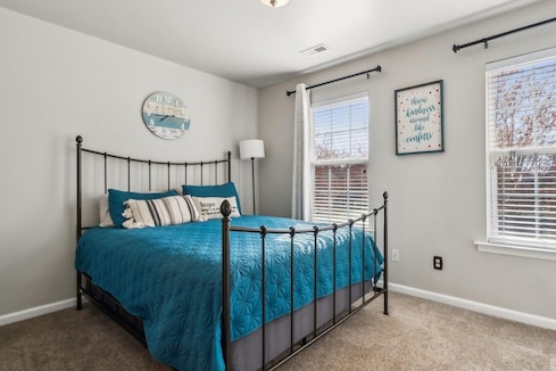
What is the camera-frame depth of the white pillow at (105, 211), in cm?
266.8
